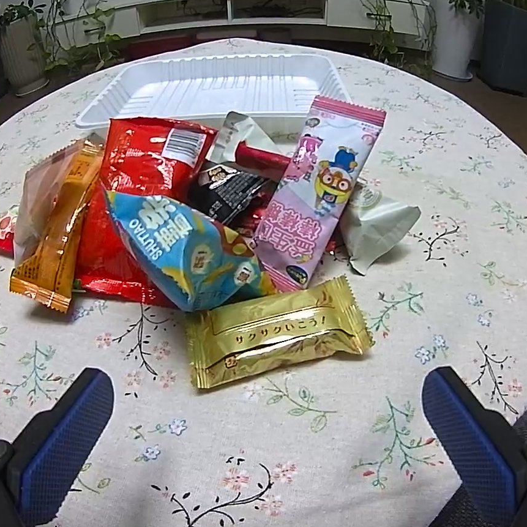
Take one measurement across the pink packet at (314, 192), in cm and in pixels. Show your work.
Actual size ≈ 3.8 cm
Opposite edges: (283, 178), (344, 206)
Apparent size = √((344 - 283)² + (206 - 178)²) = 67 px
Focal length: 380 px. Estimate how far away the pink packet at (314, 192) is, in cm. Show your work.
Distance = focal length × actual size / apparent size = 380 × 3.8 / 67 = 21.6 cm
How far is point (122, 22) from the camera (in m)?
1.555
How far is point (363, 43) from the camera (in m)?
1.749
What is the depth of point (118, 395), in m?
0.170
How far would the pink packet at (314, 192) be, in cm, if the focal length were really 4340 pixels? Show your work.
Distance = focal length × actual size / apparent size = 4340 × 3.8 / 67 = 246.1 cm
